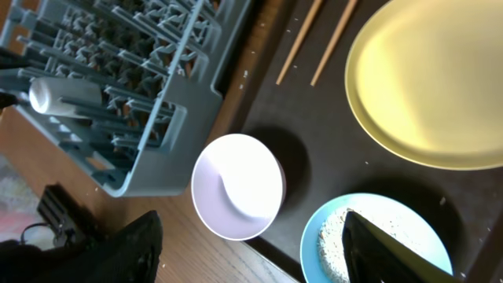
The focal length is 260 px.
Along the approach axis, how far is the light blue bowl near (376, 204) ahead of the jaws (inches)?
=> 4.6 inches.
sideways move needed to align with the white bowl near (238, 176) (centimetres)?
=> 1.6 centimetres to the left.
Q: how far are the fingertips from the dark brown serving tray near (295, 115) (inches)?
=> 9.3 inches.
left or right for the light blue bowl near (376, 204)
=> Right.
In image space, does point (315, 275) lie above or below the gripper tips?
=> Below.
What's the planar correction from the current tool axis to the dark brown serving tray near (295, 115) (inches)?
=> 2.2 inches to the right, 1.2 inches down.
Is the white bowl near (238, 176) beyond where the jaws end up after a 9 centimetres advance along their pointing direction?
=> Yes.
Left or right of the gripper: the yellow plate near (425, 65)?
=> Right.
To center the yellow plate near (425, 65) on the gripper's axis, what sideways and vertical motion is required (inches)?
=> 7.0 inches to the right, 1.3 inches up.
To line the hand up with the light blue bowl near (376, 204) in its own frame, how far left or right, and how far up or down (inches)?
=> 4.6 inches to the right, 3.1 inches down.
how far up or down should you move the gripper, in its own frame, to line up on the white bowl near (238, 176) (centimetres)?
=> 11.2 centimetres down.
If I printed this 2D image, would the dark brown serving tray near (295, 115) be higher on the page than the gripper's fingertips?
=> Yes.
